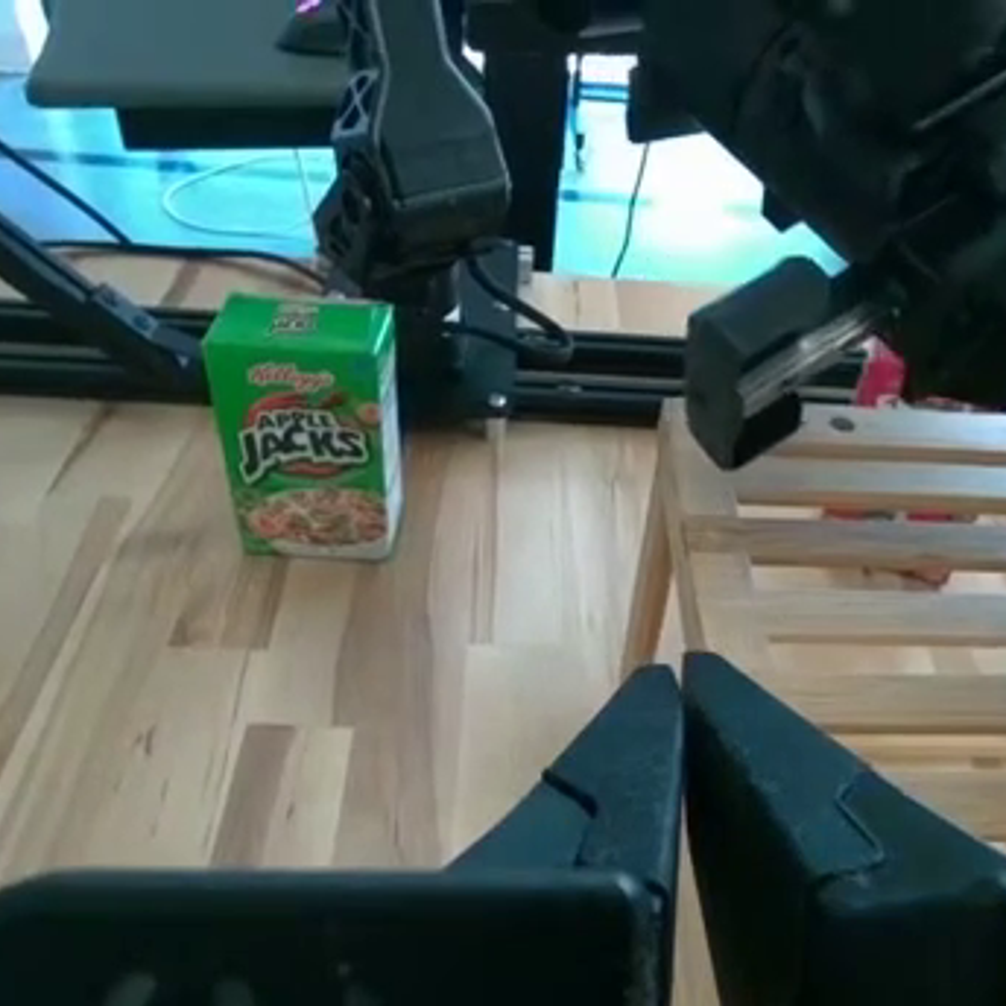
Q: Suppose the arm on whichever side of the frame is closer handles the green cereal box located at <299, 352>. Is that the right-side arm?
A: no
Q: Once the photo is flipped left to right, which side of the frame holds the green cereal box located at <299, 352>, left or right?
A: right
